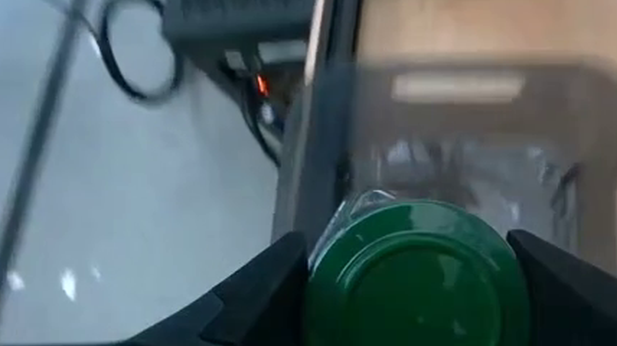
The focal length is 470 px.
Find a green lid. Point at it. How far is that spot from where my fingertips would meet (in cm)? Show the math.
Where the fingertips would meet: at (409, 259), depth ≈ 11.0 cm
Green lid: at (417, 307), depth ≈ 8.7 cm
Forward = object depth - fingertip depth = 8.7 - 11.0 = -2.3 cm
Right of the fingertips ≈ -0.1 cm
Down from the fingertips ≈ 0.5 cm
Distance = sqrt(forward^2 + right^2 + down^2) = sqrt((-2.3)^2 + (-0.1)^2 + 0.5^2) = 2.4 cm
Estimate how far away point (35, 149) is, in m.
1.356
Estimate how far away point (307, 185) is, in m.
0.209
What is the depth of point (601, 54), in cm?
26.2
